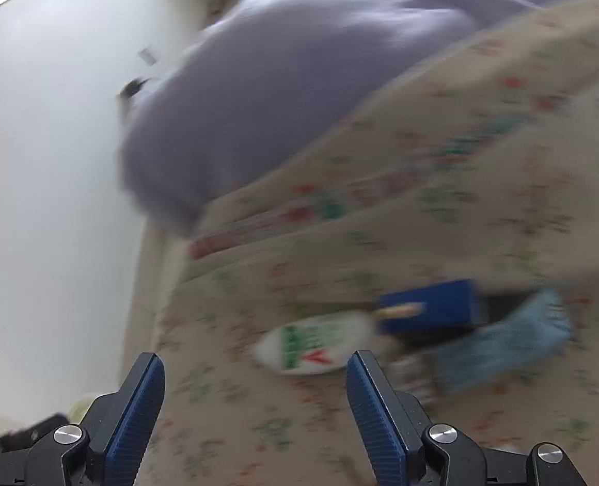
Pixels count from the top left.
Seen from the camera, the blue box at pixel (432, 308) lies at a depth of 8 in.
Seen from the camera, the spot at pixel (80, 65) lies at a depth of 39 in.
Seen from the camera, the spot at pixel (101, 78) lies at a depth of 42 in.
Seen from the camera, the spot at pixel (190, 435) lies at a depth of 12 in.
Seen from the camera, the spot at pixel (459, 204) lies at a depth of 8 in.
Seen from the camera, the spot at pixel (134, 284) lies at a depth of 37 in.
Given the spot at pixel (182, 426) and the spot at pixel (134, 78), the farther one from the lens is the spot at pixel (134, 78).
